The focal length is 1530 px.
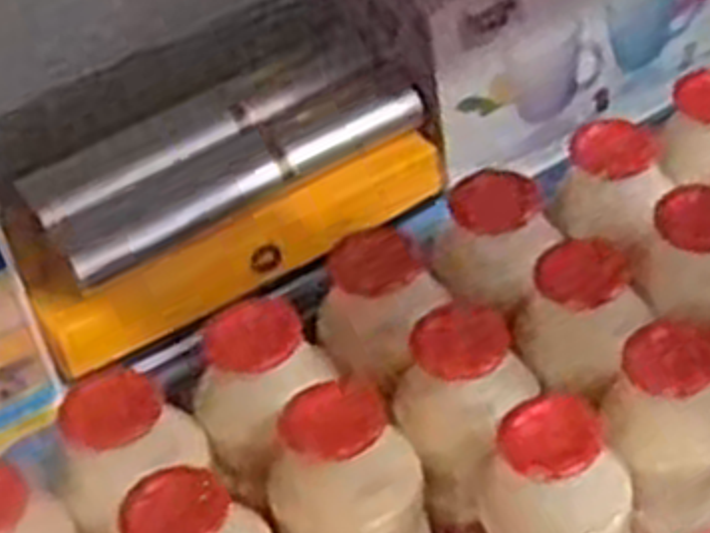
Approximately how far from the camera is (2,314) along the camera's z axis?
542mm

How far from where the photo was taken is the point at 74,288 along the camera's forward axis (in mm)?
573

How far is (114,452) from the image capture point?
46.1cm

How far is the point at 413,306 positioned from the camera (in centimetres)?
49.5

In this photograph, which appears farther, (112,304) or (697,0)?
(697,0)

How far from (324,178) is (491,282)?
0.432 ft

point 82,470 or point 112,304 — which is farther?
point 112,304

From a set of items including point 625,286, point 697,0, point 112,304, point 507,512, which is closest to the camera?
point 507,512

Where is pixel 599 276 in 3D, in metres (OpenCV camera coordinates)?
(0.078, 0.003, 0.488)

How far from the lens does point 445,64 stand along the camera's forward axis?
0.602 meters

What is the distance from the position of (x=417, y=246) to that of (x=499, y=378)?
2.23 inches

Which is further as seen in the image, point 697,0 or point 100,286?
point 697,0

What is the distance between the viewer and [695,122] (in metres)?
0.529

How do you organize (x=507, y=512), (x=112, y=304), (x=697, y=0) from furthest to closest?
(x=697, y=0)
(x=112, y=304)
(x=507, y=512)

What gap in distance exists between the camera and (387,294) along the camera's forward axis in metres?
0.495

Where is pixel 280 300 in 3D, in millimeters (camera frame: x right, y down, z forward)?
(-23, 10, 481)

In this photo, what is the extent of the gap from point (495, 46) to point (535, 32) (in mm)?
20

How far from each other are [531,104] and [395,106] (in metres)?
0.064

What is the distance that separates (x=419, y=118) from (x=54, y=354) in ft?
0.549

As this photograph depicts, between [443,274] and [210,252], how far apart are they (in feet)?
0.413

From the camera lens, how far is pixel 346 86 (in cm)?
63.1

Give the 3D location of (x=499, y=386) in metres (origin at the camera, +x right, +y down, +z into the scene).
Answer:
(0.044, 0.037, 0.470)

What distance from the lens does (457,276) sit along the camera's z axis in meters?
0.498
